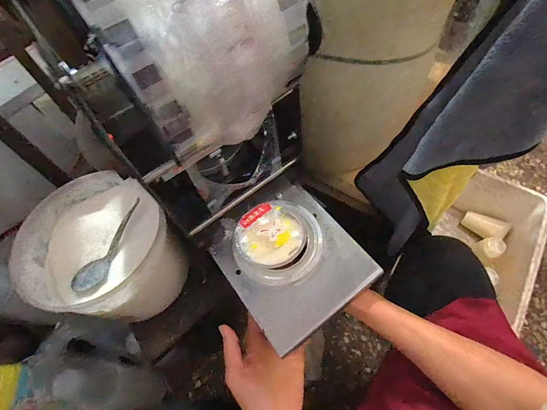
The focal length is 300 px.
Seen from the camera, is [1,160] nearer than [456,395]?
No

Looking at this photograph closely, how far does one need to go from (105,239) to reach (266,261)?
27.5 centimetres

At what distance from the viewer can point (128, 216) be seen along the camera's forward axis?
0.461 metres

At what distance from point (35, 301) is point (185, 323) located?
0.227 m

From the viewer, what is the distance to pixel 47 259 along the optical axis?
18.03 inches

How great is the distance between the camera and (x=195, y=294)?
54.5 cm

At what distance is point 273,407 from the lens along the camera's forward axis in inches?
14.41

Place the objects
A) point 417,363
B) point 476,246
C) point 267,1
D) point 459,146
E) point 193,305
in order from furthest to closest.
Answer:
point 476,246, point 193,305, point 417,363, point 459,146, point 267,1

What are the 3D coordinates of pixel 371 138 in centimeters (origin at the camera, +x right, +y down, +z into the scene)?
(21.0, -14.2, 64.6)

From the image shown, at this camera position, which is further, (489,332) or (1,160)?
(1,160)

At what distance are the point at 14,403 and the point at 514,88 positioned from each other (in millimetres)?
1077

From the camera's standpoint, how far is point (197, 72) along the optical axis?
0.186 metres

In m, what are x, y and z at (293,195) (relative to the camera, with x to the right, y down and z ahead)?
(0.033, -0.016, 0.487)

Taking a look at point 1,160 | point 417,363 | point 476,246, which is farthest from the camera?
point 476,246

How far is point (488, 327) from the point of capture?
415 mm

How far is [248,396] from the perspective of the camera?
1.206ft

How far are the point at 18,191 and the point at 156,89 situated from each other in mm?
684

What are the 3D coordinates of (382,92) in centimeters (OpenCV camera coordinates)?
(21.9, -22.6, 60.7)

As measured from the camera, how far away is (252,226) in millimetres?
411

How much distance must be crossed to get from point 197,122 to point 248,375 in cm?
31.8

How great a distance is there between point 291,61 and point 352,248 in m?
0.283

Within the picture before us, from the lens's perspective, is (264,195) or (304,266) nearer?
(304,266)

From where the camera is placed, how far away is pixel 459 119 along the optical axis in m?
0.322
